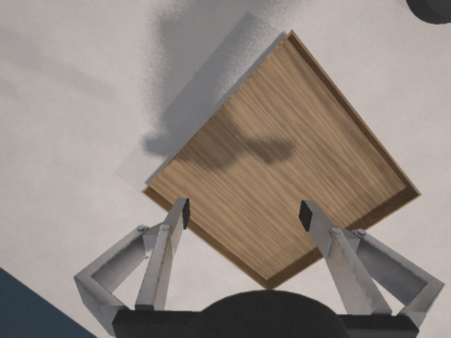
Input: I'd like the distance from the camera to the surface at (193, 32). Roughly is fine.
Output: 21 cm
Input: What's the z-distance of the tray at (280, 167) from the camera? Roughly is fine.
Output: 25 cm
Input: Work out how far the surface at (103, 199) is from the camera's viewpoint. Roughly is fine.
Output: 28 cm
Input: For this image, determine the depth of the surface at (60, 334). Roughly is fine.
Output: 152 cm
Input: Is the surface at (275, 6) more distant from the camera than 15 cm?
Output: Yes
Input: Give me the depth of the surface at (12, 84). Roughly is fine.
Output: 23 cm
